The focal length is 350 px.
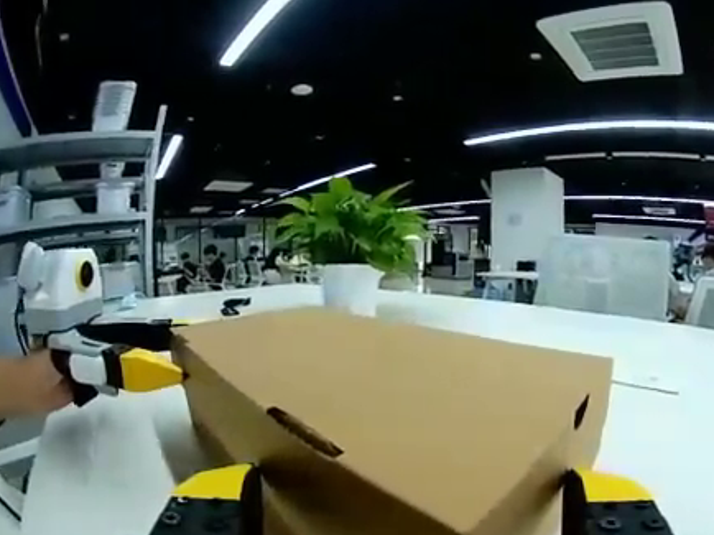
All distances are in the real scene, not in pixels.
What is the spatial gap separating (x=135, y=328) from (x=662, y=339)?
872 mm

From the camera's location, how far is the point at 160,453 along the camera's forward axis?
0.220 meters

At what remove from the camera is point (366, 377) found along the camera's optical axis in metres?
0.139

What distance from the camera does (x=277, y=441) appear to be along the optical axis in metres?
0.104

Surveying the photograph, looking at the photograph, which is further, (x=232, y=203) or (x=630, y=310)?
(x=232, y=203)

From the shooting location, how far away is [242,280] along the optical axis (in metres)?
5.455

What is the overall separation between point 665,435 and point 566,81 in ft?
10.762

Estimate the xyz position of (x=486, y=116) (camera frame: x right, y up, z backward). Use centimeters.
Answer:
(139.5, 177.0, -348.1)

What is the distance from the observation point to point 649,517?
1.77 inches

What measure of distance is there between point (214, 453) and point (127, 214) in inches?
86.46

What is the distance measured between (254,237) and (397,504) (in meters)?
6.057

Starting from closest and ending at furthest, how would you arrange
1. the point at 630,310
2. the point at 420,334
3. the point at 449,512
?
the point at 449,512 → the point at 420,334 → the point at 630,310

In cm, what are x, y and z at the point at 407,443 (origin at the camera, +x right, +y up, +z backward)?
(1.3, -4.9, -8.6)

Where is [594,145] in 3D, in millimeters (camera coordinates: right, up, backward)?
(3147, 1816, -3726)

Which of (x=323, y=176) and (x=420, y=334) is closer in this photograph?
(x=420, y=334)

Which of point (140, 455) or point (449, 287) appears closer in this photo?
point (140, 455)

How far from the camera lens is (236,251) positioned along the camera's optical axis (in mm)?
5729

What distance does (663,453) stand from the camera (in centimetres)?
16.2

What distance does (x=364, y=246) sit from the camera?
29.55 inches

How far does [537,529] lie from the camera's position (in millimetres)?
81

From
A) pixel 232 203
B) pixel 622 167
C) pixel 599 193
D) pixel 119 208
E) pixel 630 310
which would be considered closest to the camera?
pixel 630 310

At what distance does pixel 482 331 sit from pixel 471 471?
0.631 metres

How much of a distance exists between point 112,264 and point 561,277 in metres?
2.501
